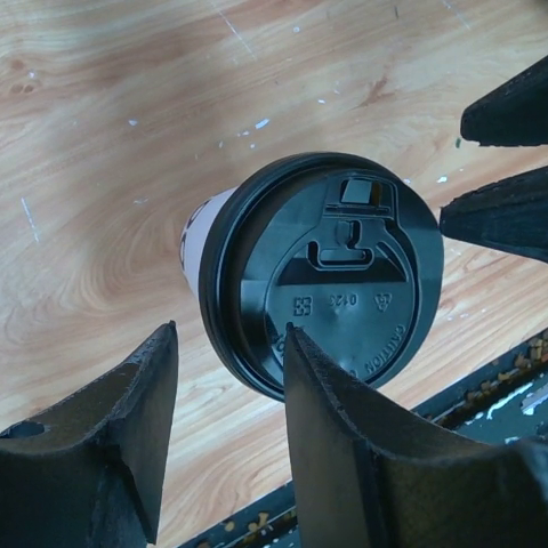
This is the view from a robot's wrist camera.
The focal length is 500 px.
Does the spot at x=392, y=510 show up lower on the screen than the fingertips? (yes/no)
yes

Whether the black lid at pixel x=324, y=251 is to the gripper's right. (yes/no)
yes

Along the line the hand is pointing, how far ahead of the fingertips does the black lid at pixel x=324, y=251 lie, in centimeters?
2.5 centimeters

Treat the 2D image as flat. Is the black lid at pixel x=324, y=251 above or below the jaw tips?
above

